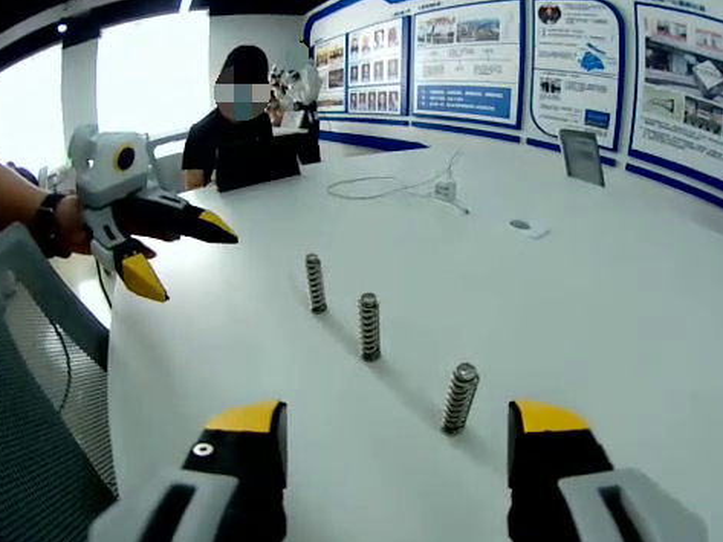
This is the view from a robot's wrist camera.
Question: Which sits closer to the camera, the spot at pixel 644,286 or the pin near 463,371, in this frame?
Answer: Looks like the pin near 463,371.

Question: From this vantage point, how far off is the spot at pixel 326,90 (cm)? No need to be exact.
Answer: It's 389 centimetres away.

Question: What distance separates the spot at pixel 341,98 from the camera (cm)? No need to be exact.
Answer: That's 367 centimetres.

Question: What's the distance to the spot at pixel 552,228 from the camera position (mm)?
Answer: The camera is 478 millimetres from the spot at pixel 552,228.

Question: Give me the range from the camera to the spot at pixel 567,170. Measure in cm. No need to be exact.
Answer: About 100 centimetres from the camera.

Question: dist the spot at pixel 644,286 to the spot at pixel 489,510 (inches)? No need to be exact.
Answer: I'd say 14 inches.

